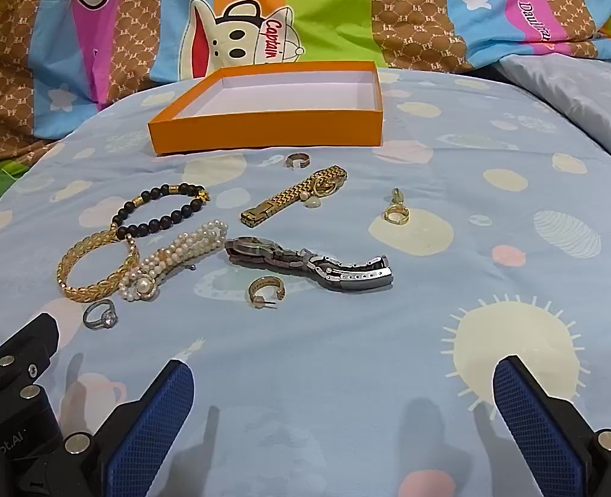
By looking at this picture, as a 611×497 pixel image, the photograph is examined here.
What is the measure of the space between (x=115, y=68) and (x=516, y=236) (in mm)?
724

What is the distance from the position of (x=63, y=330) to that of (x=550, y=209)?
0.315 meters

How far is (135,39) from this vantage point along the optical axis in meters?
0.590

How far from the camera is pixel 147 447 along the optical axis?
77mm

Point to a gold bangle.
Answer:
(92, 265)

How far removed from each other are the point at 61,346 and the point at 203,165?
0.595 feet

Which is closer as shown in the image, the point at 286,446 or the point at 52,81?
the point at 286,446

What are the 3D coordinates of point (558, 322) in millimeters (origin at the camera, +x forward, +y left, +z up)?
(147, -121, -35)

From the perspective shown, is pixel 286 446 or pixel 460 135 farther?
pixel 460 135

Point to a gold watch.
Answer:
(286,198)

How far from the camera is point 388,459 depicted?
0.380 feet

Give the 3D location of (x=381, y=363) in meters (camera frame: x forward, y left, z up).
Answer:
(0.146, -0.031, -0.047)

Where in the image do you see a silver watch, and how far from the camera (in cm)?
(312, 265), 18.4 cm

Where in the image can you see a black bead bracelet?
[156, 211]

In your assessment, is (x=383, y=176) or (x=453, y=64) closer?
(x=383, y=176)

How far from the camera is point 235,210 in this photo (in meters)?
0.242

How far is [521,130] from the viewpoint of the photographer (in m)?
0.327

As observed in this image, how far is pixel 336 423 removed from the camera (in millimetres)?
129

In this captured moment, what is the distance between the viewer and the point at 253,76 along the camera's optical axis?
462 millimetres

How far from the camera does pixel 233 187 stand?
0.869 ft

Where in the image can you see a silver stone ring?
[100, 316]

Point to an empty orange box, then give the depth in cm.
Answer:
[269, 130], 30.0 cm

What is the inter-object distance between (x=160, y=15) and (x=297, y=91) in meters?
0.385
